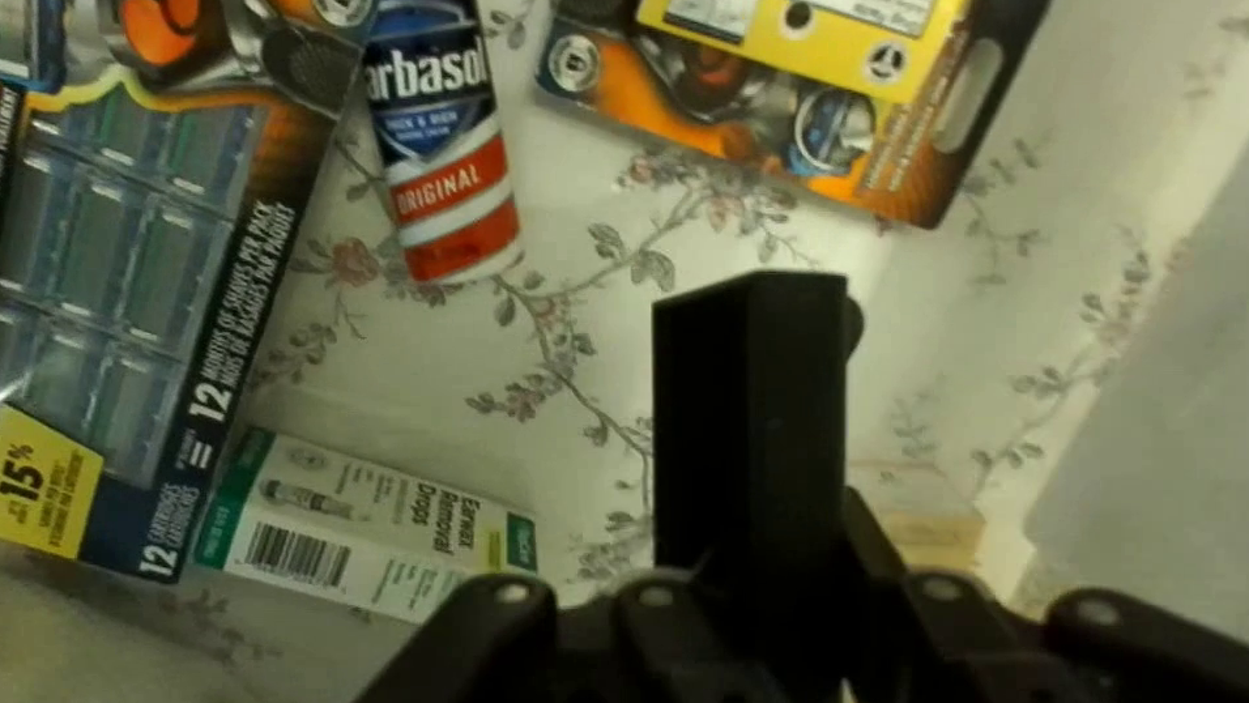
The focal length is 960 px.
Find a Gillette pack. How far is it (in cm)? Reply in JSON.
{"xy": [819, 65], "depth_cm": 25.3}
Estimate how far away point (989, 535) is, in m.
0.368
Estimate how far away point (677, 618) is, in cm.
12.2
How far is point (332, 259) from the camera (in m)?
0.300
